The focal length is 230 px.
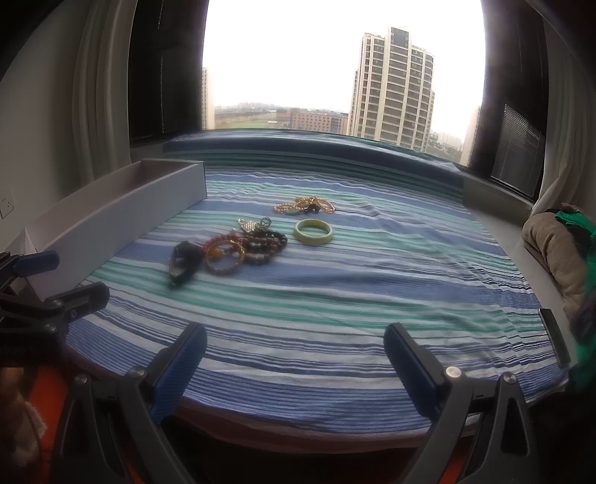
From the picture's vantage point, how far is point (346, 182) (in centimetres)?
67.1

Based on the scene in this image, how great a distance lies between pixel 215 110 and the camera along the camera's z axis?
0.806 m

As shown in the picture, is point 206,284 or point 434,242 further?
point 434,242

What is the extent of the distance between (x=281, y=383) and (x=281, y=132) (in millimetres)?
826

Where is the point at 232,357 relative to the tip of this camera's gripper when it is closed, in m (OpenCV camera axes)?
(-0.063, 0.063, 0.076)

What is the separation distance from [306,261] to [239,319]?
138 millimetres

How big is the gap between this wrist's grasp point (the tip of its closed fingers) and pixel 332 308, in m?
0.149

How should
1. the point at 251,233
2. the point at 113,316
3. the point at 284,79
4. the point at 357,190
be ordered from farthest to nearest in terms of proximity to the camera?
the point at 284,79 → the point at 357,190 → the point at 251,233 → the point at 113,316

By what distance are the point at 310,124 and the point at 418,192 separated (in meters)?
0.496

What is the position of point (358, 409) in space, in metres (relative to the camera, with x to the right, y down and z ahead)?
(0.057, 0.139, 0.167)

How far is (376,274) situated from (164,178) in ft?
1.360

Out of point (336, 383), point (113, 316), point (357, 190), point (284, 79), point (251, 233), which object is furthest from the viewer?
point (284, 79)

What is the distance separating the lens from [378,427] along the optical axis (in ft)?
0.495

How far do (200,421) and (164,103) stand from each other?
3.833 feet

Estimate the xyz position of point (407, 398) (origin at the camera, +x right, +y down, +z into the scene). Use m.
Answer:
(0.111, 0.140, 0.172)

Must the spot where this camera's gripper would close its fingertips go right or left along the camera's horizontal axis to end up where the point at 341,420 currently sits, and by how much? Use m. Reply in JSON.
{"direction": "right", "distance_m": 0.039}

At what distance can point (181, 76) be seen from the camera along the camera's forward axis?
678 mm

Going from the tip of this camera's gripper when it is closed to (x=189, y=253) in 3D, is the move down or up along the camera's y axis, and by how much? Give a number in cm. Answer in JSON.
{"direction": "up", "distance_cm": 4.1}

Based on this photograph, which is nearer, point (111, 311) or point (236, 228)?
point (111, 311)

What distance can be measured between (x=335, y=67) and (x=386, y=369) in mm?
979

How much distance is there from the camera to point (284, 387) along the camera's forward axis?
0.185 m

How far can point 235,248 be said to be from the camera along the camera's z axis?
0.354 metres

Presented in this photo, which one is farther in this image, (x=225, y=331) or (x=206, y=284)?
(x=206, y=284)

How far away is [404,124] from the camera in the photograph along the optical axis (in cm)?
74.8

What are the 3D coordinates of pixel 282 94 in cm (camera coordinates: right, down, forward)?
(-4.7, -65.3, 75.7)

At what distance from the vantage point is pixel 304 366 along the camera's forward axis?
20.5cm

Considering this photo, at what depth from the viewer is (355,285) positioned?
0.993 feet
